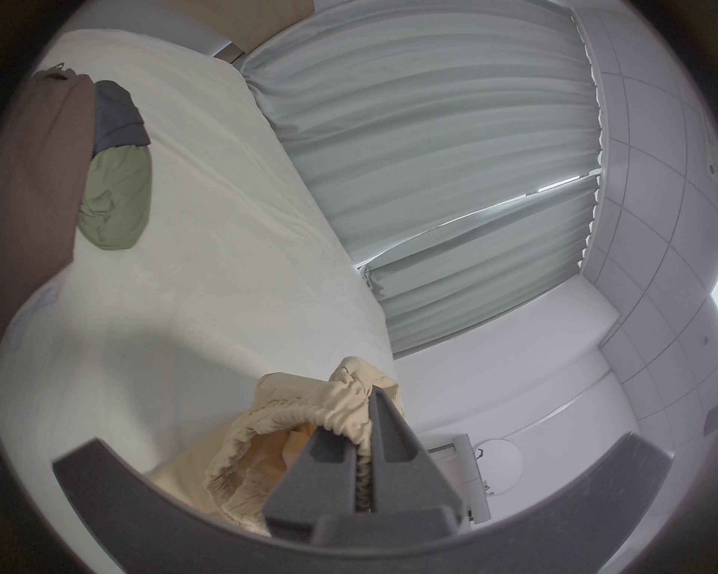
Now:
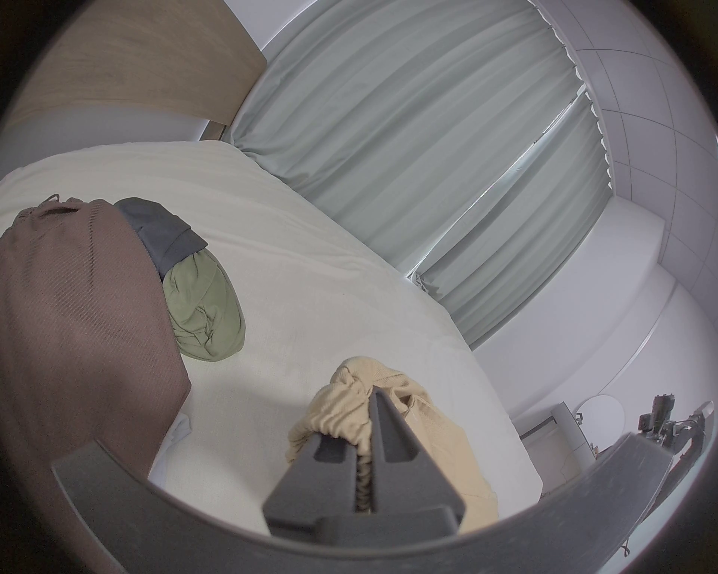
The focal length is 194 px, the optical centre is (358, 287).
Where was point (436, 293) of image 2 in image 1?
[378, 293]
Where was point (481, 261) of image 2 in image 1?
[431, 278]
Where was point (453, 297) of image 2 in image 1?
[394, 302]
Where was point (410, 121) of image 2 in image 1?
[418, 121]
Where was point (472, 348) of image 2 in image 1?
[396, 356]
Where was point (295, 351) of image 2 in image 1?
[183, 274]
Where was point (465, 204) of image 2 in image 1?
[436, 220]
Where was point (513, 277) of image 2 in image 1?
[456, 305]
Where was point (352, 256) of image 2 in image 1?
[304, 221]
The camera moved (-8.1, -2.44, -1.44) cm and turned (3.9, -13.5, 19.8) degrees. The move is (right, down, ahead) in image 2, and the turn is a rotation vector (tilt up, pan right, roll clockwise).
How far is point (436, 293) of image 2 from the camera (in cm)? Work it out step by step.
Match in image 1: (378, 293)
Lens distortion: small
Without the rotation = (378, 293) rotated by (-3.9, 13.5, -19.8) degrees = (429, 291)
Disparity in x = 429 − 436 = -7 px, too small to triangulate
Depth ≈ 149.3 cm
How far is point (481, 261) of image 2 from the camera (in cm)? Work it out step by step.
Match in image 1: (431, 278)
Lens distortion: too large to triangulate
Depth ≈ 134.1 cm
